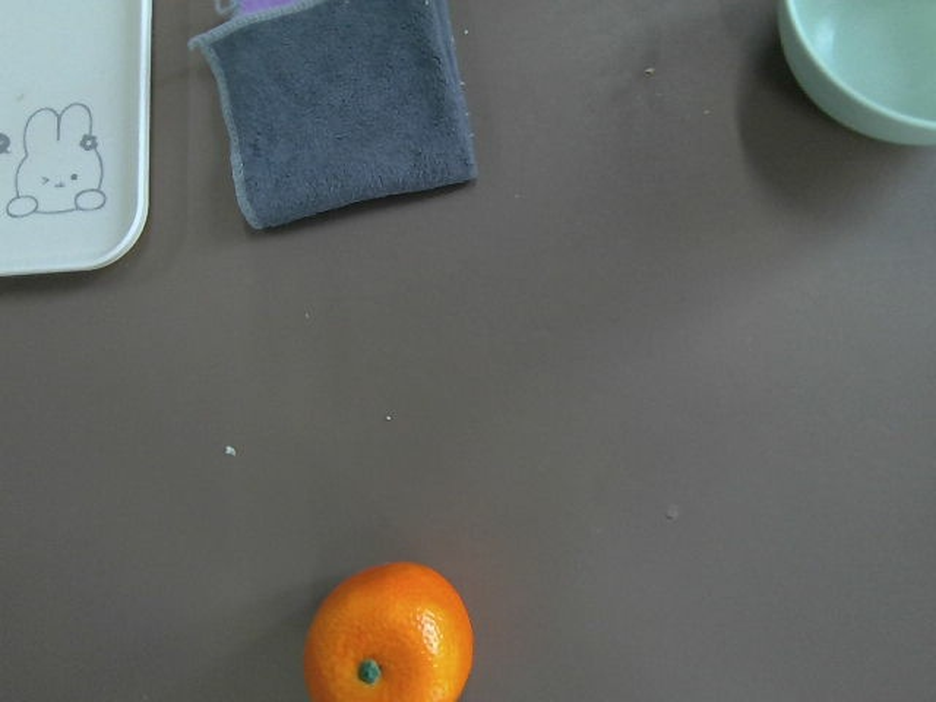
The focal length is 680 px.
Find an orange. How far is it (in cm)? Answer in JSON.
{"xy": [391, 639], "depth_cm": 27.2}
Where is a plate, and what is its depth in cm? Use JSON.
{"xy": [73, 57], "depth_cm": 38.2}
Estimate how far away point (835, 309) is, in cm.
31.8
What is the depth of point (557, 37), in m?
0.350
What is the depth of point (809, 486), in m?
0.311
